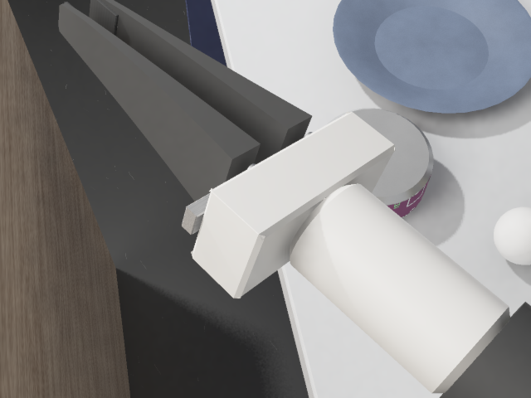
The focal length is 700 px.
Question: is the plate at column 436, row 50 behind the surface at column 270, row 288 depth-wise
Yes or no?
Answer: No

Question: Quick one: depth of the surface at column 403, row 296 in inches? Roughly is fine.
Answer: 9 in

Question: Does the surface at column 367, row 177 sit beyond the 20 in mark from the camera? Yes or no?
Answer: No

